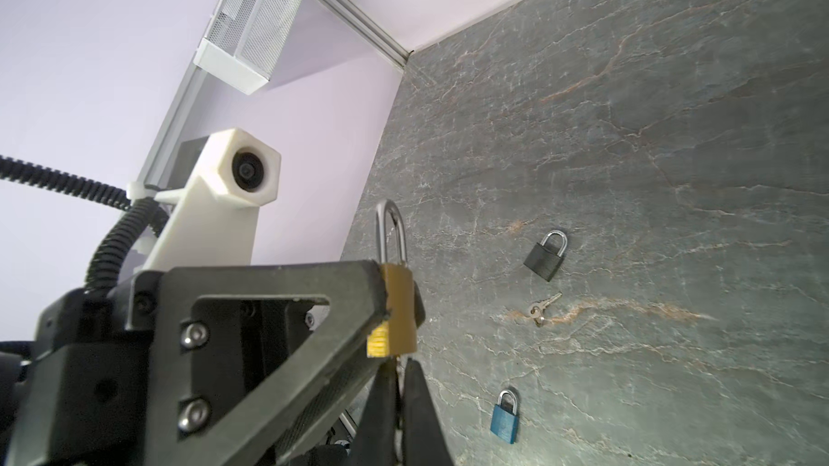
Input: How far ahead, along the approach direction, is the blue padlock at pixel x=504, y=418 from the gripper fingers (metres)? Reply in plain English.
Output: The fingertips would come level with the blue padlock at pixel x=504, y=418 after a forward move of 0.125 metres.
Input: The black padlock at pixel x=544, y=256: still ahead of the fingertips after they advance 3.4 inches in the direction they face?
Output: Yes.
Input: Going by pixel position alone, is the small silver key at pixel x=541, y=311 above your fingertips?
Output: Yes.
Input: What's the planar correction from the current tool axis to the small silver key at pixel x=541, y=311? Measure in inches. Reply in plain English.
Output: The alignment correction needed for the small silver key at pixel x=541, y=311 in the gripper's own frame is 6.2 inches right and 6.1 inches down.
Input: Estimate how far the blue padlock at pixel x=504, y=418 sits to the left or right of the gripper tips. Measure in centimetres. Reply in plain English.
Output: Lining my fingers up with the blue padlock at pixel x=504, y=418 takes a sideways move of 11.3 centimetres right.
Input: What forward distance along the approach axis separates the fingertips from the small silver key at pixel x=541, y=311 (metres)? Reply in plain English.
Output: The forward distance from the fingertips along the tool axis to the small silver key at pixel x=541, y=311 is 0.180 metres.
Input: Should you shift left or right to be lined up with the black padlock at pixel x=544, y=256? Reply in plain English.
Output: In this image, the black padlock at pixel x=544, y=256 sits on the gripper's right.
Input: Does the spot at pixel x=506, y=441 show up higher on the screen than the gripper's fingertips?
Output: No.
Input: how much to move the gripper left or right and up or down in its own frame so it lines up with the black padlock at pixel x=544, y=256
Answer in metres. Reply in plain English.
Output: The in-plane displacement from the gripper axis to the black padlock at pixel x=544, y=256 amounts to 0.165 metres right and 0.111 metres down.
